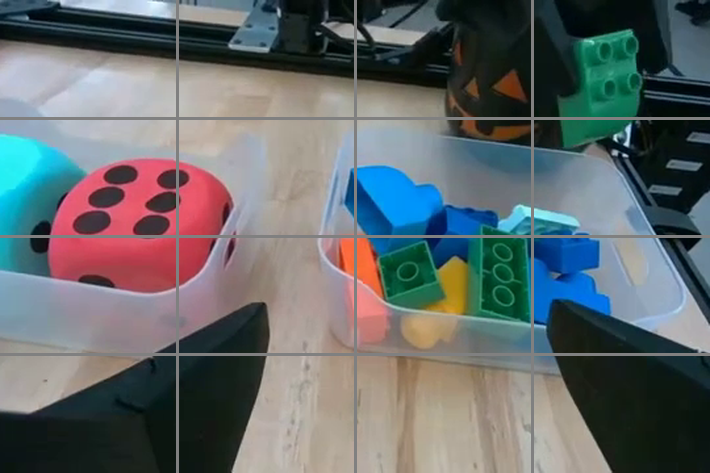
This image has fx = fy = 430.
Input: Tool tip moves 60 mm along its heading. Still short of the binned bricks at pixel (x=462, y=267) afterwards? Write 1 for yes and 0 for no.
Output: 1
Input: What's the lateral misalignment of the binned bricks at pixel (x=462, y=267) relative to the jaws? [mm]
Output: 51 to the right
